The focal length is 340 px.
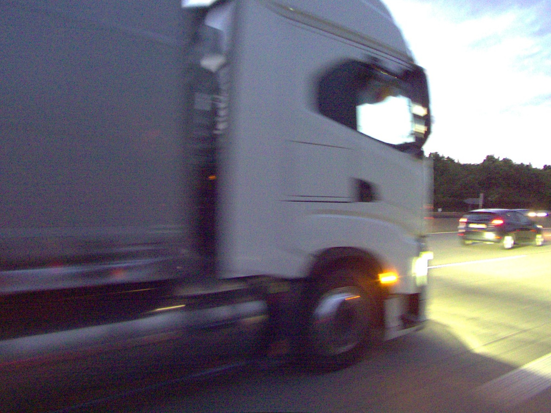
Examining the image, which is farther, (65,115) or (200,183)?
(200,183)

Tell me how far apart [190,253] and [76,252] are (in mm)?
670

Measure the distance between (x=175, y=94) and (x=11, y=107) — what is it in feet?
2.86

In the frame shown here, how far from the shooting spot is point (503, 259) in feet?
32.6

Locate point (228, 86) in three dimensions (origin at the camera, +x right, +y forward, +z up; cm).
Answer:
(-32, 230, 78)

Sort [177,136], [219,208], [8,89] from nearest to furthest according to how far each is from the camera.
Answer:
[8,89]
[177,136]
[219,208]

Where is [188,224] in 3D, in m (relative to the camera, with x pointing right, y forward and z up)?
(-0.58, 2.26, -0.12)

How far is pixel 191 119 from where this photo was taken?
89.6 inches

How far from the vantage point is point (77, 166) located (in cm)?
194

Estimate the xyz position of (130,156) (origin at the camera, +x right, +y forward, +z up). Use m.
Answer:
(-0.89, 2.08, 0.29)

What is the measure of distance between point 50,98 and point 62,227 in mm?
683

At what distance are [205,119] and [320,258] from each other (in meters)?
1.45

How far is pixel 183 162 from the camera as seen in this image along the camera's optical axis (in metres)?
2.25

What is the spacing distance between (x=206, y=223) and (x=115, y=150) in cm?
72

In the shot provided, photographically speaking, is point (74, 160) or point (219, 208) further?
point (219, 208)

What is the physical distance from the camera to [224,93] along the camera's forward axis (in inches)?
92.5

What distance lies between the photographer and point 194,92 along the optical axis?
224cm

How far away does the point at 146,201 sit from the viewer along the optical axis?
2120 millimetres

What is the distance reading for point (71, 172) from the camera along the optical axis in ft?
6.30

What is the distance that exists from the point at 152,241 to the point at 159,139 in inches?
24.6

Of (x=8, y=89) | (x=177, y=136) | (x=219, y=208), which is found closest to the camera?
(x=8, y=89)

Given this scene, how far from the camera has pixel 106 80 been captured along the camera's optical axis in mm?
2010
